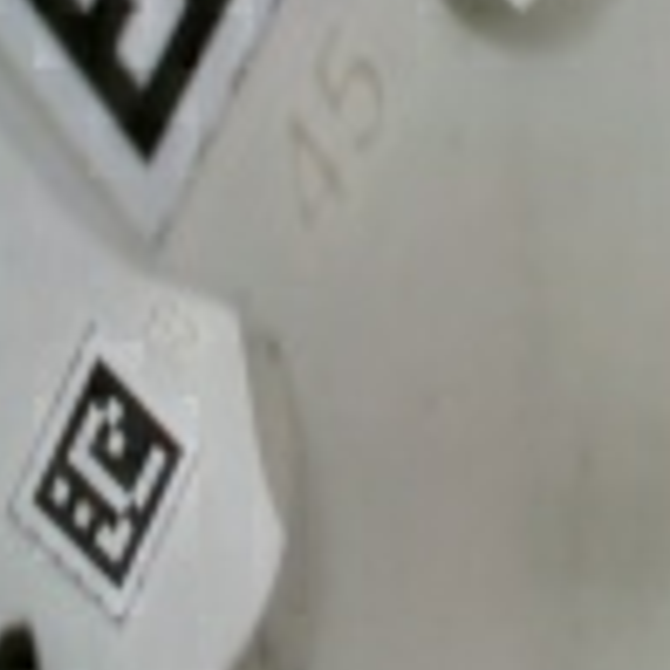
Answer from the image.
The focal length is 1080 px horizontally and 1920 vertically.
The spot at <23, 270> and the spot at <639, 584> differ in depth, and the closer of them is the spot at <639, 584>.
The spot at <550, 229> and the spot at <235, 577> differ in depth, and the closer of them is the spot at <550, 229>.
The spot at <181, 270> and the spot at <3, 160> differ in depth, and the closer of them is the spot at <181, 270>.
